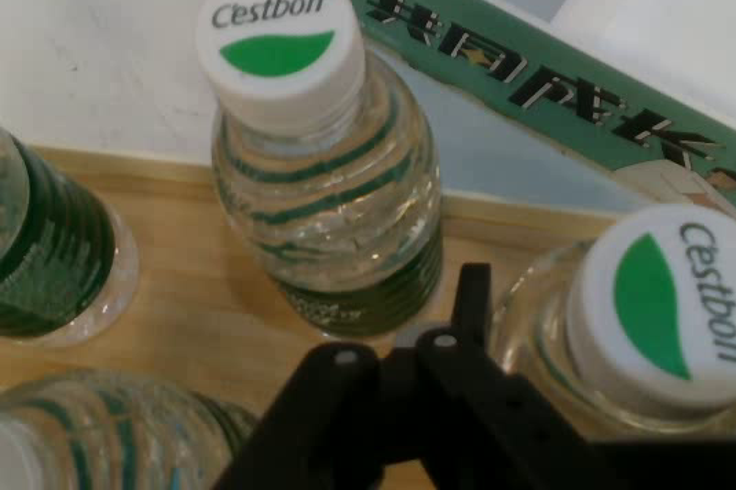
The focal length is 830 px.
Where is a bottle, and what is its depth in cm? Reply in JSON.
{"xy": [325, 158], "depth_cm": 17.9}
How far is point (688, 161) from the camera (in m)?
0.30
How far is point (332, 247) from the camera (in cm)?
20.6
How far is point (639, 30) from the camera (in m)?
0.37
